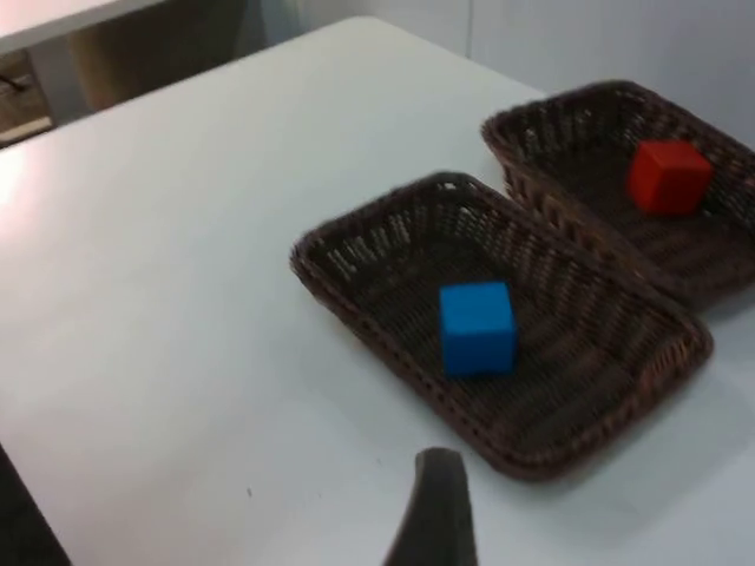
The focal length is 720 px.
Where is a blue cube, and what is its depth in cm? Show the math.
Location: (478, 327)
Edges: (475, 284), (481, 373)
Apparent size = sqrt((481 - 475)^2 + (373 - 284)^2) = 89 px
True size ≈ 6.7 cm
Depth = focal length * true size / apparent size = 720 * 6.7 / 89 = 54.2 cm
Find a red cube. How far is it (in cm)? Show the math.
Location: (669, 176)
Edges: (668, 215), (673, 142)
Apparent size = sqrt((673 - 668)^2 + (215 - 142)^2) = 73 px
True size ≈ 6.6 cm
Depth = focal length * true size / apparent size = 720 * 6.6 / 73 = 65.1 cm
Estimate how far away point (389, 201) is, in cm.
62.5
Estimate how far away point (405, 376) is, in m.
0.496
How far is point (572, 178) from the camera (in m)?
0.716
